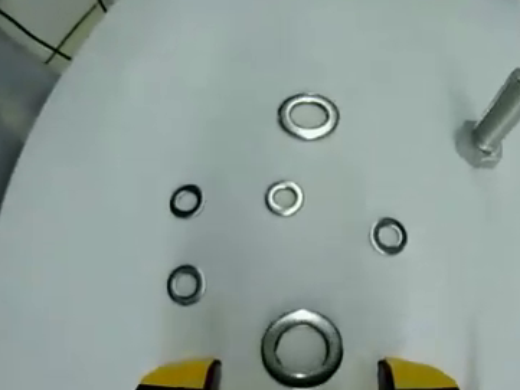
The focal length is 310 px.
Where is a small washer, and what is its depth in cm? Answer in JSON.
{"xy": [304, 100], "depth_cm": 17.5}
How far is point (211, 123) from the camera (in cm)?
17.0
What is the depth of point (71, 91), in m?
0.191
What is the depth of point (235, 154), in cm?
16.2
